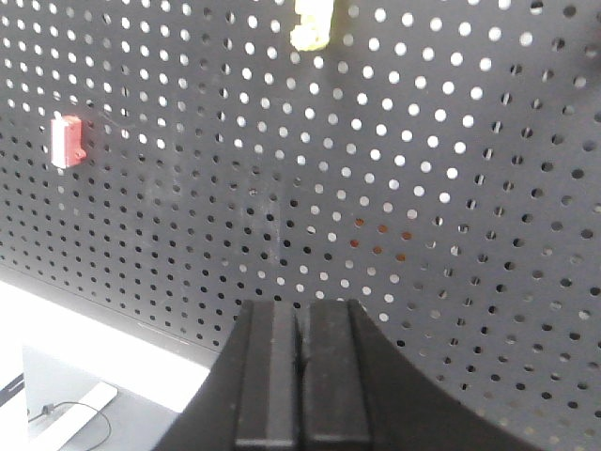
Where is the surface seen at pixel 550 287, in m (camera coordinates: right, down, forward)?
(0.153, 0.048, 0.287)

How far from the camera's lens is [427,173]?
0.951 feet

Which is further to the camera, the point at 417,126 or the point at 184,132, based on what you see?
the point at 184,132

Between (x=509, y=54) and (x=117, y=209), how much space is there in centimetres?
30.9

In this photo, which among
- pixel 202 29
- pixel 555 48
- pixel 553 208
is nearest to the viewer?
pixel 555 48

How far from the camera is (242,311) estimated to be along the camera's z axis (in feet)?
0.346

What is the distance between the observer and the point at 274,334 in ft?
0.310

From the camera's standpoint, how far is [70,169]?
0.390 meters

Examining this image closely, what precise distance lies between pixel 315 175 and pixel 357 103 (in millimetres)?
56

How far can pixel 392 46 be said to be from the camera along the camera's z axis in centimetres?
27.6

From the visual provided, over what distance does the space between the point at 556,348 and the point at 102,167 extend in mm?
355

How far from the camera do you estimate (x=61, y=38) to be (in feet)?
1.168

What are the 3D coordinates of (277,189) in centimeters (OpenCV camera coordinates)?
(-1.6, -1.5, 33.0)

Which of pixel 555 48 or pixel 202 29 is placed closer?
pixel 555 48

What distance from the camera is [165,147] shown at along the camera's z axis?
35.2 centimetres

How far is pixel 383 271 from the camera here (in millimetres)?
319

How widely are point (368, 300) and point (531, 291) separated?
10.4cm

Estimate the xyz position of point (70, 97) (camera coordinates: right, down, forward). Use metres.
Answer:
(-0.181, -0.089, 0.368)

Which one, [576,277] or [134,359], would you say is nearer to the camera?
[576,277]

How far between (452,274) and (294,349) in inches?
9.31

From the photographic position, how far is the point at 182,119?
340mm

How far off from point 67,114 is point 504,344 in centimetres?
36.7

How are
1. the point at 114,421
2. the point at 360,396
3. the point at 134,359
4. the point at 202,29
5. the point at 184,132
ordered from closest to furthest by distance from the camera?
the point at 360,396
the point at 202,29
the point at 184,132
the point at 134,359
the point at 114,421
